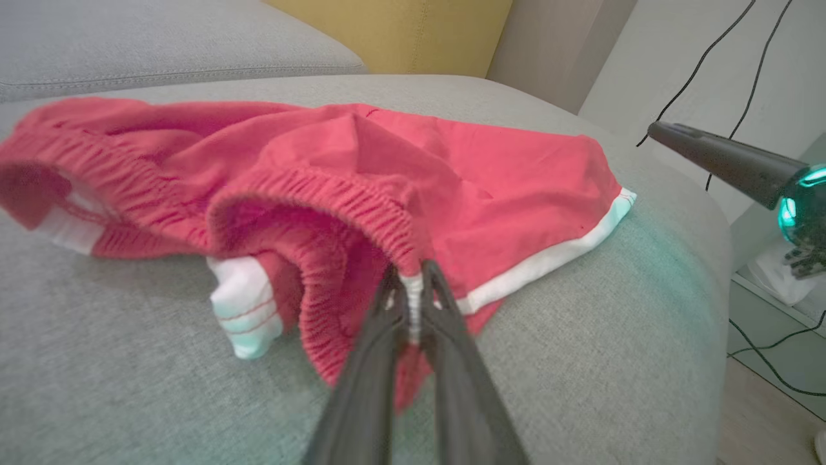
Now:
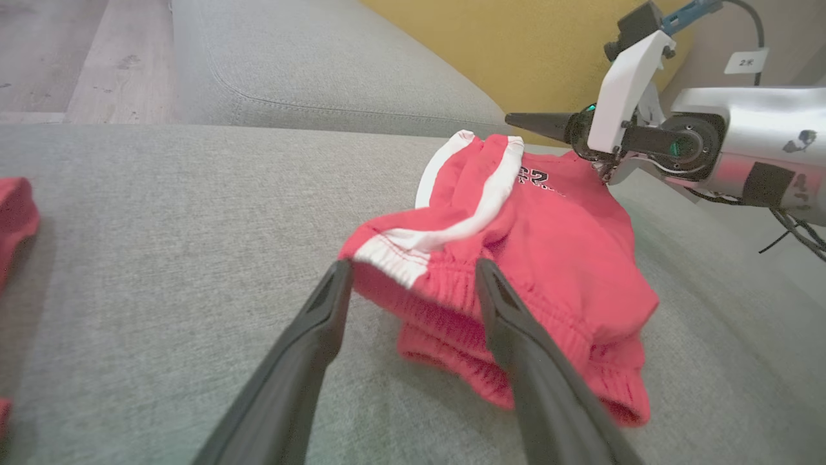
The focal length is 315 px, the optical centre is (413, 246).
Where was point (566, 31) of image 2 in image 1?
out of view
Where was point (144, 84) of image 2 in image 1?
out of view
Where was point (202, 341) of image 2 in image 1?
out of view
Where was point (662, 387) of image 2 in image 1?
hidden
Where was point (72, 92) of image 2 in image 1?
out of view
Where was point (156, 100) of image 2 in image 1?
out of view
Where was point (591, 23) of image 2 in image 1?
out of view
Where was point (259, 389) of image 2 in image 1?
on the gripper
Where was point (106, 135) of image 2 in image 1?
out of view
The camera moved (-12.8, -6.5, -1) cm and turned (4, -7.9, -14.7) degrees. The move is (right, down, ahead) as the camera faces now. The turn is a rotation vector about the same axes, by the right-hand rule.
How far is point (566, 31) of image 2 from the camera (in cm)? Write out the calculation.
Match in image 1: out of view, so can't triangulate
Estimated depth ≈ 58.7 cm
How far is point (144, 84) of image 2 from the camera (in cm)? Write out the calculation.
Match in image 1: out of view, so can't triangulate
Estimated depth ≈ 91.3 cm
